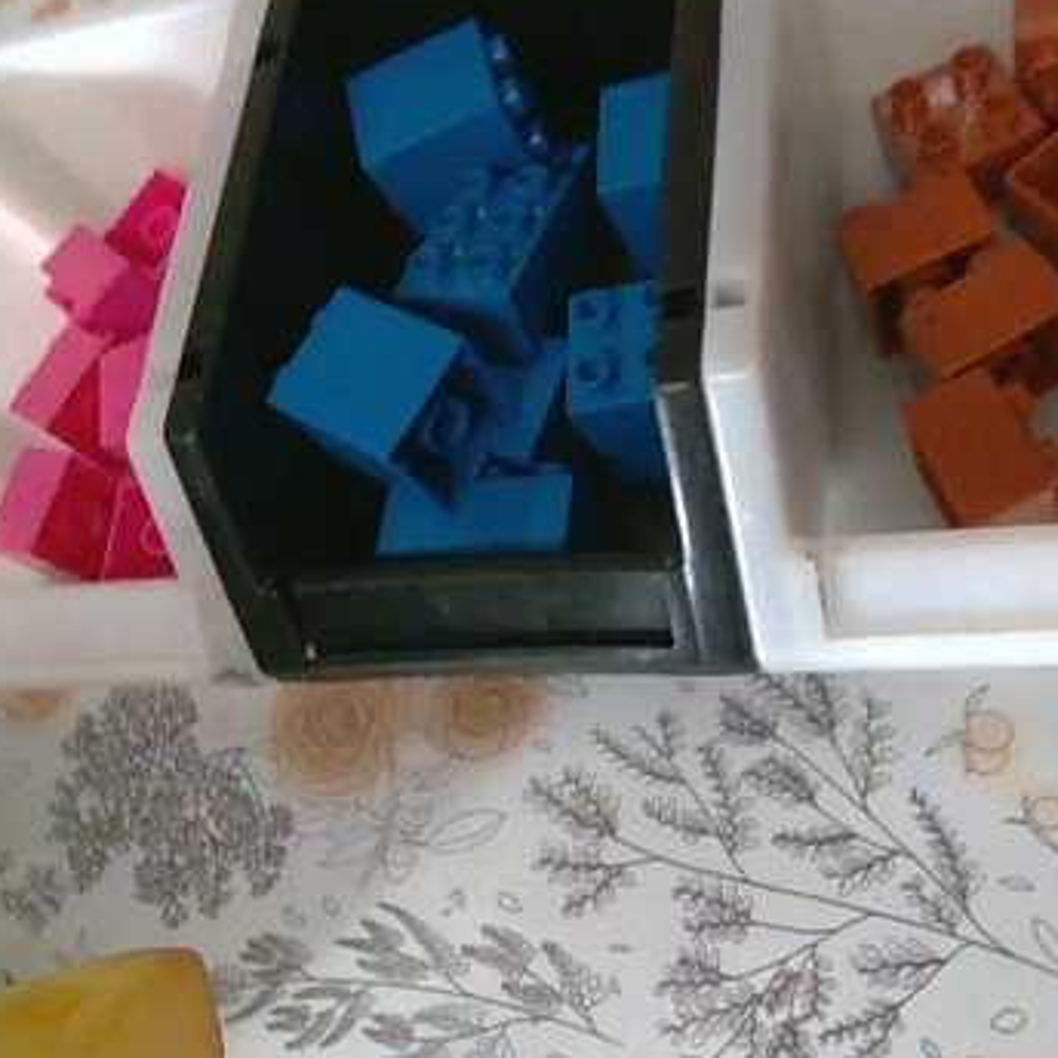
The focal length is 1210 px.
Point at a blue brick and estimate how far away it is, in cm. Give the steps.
Location: (509, 244)
Endpoints: (450, 198), (578, 278)
Size in pixels = sqrt((578 - 450)**2 + (278 - 198)**2) = 151 px
Actual size ~ 3.7 cm
Distance from the camera = focal length * actual size / size in pixels = 1210 * 3.7 / 151 = 29.6 cm
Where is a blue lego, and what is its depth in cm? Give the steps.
Location: (441, 112)
Endpoints: (362, 167), (522, 87)
Size in pixels = sqrt((522 - 362)**2 + (167 - 87)**2) = 179 px
Actual size ~ 4.4 cm
Distance from the camera = focal length * actual size / size in pixels = 1210 * 4.4 / 179 = 29.7 cm
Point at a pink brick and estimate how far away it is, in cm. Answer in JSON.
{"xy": [50, 521], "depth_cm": 32.9}
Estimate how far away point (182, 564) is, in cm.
27.5
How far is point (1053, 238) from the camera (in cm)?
26.9
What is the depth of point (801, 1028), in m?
0.246
